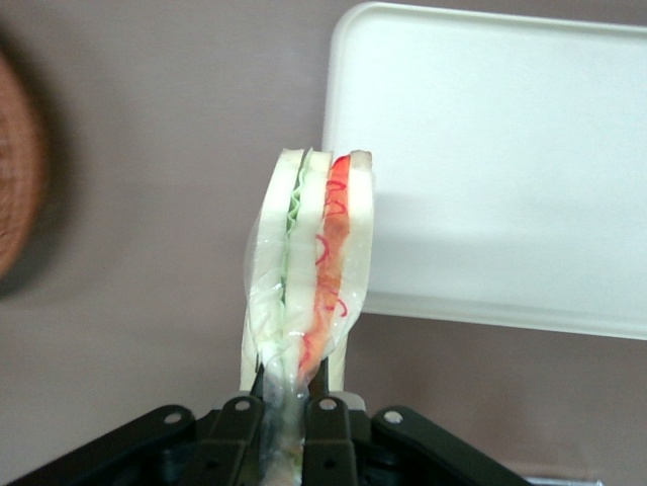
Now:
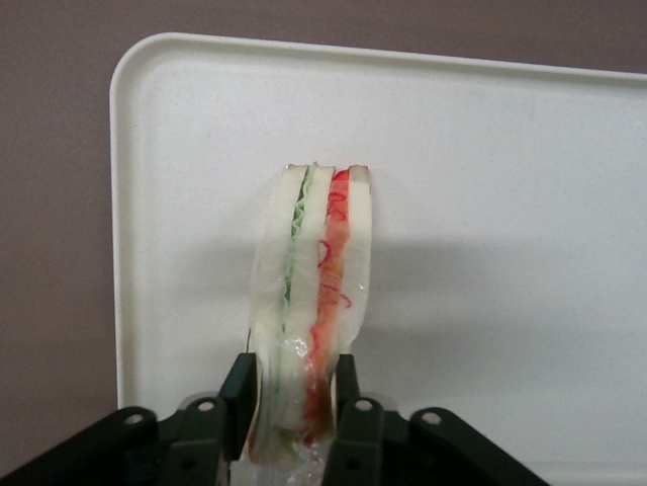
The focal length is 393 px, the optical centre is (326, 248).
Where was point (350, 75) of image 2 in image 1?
[485, 30]
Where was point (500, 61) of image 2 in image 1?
[593, 20]
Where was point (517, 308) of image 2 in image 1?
[582, 200]
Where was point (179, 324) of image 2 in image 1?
hidden
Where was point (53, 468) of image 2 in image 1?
on the gripper
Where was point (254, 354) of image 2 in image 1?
on the gripper
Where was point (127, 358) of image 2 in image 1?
hidden
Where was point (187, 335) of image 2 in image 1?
hidden
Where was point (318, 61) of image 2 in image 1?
[465, 20]
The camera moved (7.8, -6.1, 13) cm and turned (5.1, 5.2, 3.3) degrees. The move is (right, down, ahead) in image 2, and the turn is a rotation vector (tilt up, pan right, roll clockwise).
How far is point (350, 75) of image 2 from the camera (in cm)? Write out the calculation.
Same point in image 1: (485, 30)
Lens distortion: small
With the camera's turn undone = (485, 30) rotated by (-5.1, -5.2, -3.3) degrees = (428, 72)
Parallax in x = 428 − 350 = 78 px
Pixels from centre = 428 − 326 = 102 px
Depth = (focal length × move right − pixels from centre × move ahead) ÷ parallax = (393 × 7.8 − 102 × 13) ÷ 78 = (3065.4 − 1326) ÷ 78 = 1739.4 ÷ 78 = 22.3 cm
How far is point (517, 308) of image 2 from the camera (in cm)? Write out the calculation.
Same point in image 1: (582, 200)
Lens distortion: small
With the camera's turn undone = (582, 200) rotated by (-5.1, -5.2, -3.3) degrees = (530, 224)
Parallax in y = 224 − 308 = -84 px
Pixels from centre = 224 − 248 = -24 px
Depth = (focal length × move down − pixels from centre × move ahead) ÷ parallax = (393 × (-6.1) − (-24) × 13) ÷ (-84) = (-2397.3 − (-312)) ÷ (-84) = -2085.3 ÷ (-84) = 24.8 cm
